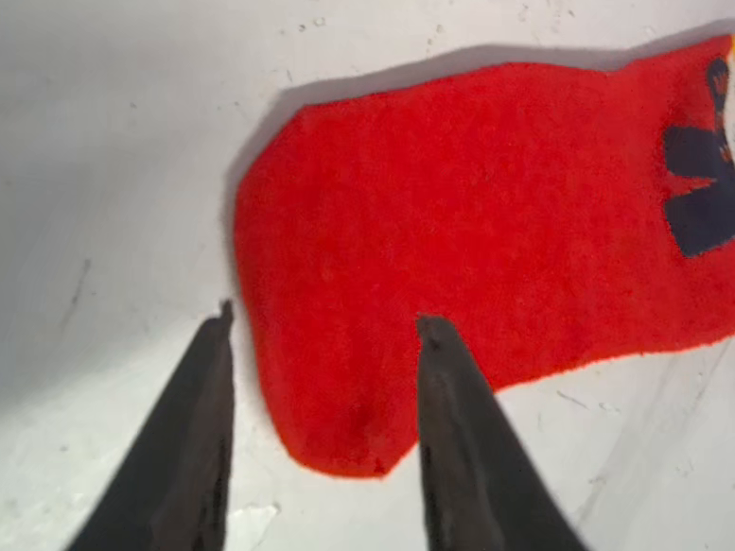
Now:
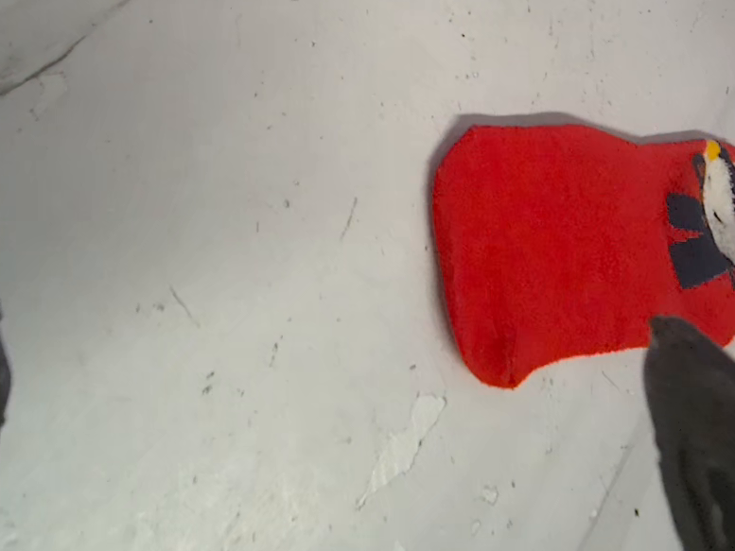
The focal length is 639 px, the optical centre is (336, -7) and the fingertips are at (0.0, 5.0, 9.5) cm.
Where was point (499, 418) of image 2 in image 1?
[367, 513]
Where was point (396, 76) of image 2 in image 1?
[161, 55]
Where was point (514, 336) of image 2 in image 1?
[387, 397]
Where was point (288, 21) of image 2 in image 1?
out of view
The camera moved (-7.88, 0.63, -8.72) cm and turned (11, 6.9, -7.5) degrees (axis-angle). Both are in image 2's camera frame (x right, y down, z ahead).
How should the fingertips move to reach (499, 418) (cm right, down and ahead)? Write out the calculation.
Match in image 1: (367, 513)
Lens distortion: small
Without the rotation = (367, 513) rotated by (-11, -6.9, 7.5) degrees = (196, 758)
Parallax in y = 758 − 418 = 340 px
Pixels from centre = 758 − (-7) = 765 px
Depth = (focal length × move down − pixels from centre × move ahead) / parallax = (639 × 0.63 − 765 × (-8.72)) / 340 = (402.57 − (-6670.8)) / 340 = 7073.37 / 340 = 20.8 cm
Right of the camera ≈ 5.4 cm
Down from the camera ≈ 13.0 cm
Offset = (right, down, depth) − fingertips = (5.4, 13.0, 20.8) − (0.0, 5.0, 9.5) = (5.4, 8.0, 11.3) cm
Is that point where the fingertips would close? no
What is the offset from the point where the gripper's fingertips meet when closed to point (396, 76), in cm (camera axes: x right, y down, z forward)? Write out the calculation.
Match in image 1: (161, 55)
Lens distortion: small
Without the rotation = (161, 55) rotated by (-11, -6.9, 7.5) degrees = (51, 157)
Parallax in x = 51 − 396 = -345 px
Pixels from centre = 51 − 336 = -285 px
Depth = (focal length × move right − pixels from centre × move ahead) / parallax = (639 × (-7.88) − (-285) × (-8.72)) / (-345) = (-5035.32 − 2485.2) / (-345) = -7520.52 / (-345) = 21.8 cm
Right of the camera ≈ 2.1 cm
Down from the camera ≈ 2.6 cm
Offset = (right, down, depth) − fingertips = (2.1, 2.6, 21.8) − (0.0, 5.0, 9.5) = (2.1, -2.4, 12.3) cm
Is that point where the fingertips would close? no
